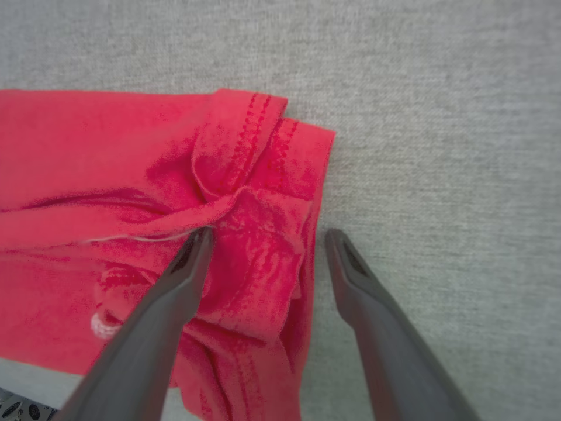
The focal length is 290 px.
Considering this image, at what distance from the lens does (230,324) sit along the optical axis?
0.327 ft

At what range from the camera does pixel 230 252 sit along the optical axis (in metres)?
0.102

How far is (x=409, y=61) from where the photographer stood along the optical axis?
0.304ft

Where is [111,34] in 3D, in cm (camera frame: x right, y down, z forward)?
(-7.0, -7.3, 11.1)

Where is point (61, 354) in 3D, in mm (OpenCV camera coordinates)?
(-104, 69, 127)

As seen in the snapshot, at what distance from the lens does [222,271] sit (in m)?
0.103

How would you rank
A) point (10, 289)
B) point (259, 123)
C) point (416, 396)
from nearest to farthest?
point (416, 396) → point (259, 123) → point (10, 289)

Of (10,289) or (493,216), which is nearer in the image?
(493,216)

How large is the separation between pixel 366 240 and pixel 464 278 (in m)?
0.032

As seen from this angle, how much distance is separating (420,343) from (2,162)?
0.565ft

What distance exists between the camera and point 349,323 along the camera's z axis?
0.083 m

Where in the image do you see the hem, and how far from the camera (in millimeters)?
(258, 135), 91 millimeters

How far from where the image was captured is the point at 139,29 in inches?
4.28

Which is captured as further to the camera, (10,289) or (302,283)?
(10,289)

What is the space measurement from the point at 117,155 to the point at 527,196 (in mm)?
136

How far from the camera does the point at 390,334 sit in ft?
0.226

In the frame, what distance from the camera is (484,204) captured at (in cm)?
9.2

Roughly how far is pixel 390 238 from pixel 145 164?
8.7 cm
